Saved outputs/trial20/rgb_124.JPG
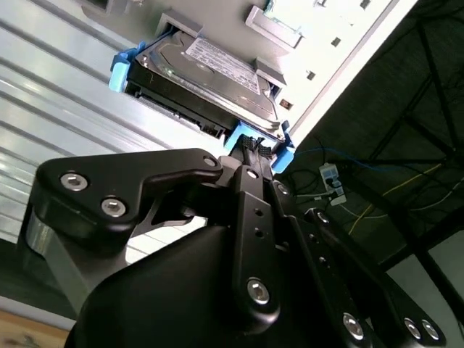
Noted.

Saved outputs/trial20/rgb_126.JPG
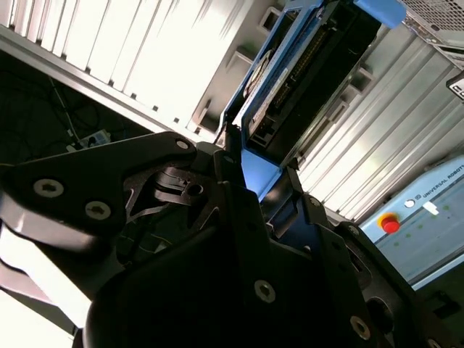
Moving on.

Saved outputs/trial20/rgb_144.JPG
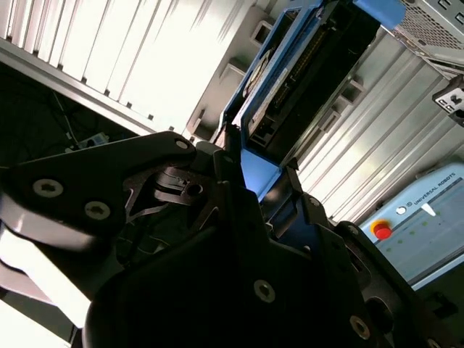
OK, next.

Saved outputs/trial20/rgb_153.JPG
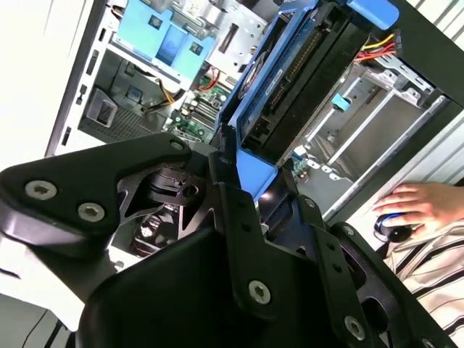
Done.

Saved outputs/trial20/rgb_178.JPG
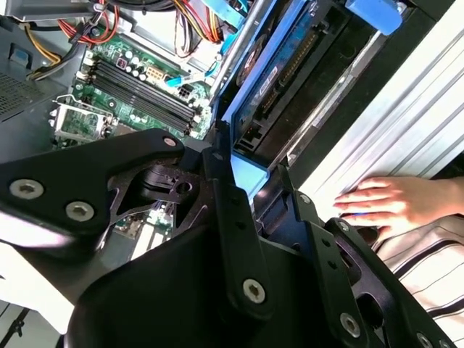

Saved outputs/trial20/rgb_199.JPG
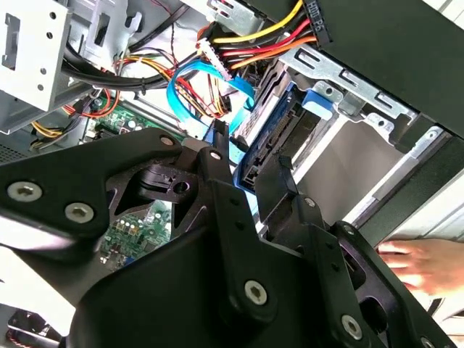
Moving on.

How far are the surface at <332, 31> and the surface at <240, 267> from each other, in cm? 11.4
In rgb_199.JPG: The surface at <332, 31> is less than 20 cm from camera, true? yes
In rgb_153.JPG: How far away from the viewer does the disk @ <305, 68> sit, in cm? 12.7
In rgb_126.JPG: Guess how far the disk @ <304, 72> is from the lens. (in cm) 12.8
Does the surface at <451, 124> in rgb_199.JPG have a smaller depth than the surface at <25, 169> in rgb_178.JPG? no
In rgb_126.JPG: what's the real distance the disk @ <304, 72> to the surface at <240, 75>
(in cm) 32.9
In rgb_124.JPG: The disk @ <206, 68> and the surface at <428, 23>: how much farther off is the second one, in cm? 79.5
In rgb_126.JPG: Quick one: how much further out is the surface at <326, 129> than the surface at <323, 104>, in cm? 34.0
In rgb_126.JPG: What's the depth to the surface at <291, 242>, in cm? 11.3
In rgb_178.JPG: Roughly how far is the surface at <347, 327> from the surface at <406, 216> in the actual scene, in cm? 41.4
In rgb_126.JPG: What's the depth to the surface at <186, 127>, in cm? 49.7
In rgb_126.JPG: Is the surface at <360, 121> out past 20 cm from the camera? yes
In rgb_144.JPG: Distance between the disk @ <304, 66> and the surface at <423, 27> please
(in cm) 26.5
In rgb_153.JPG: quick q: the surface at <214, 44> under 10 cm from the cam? no
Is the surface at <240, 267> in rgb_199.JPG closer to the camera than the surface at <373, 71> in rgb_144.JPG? yes
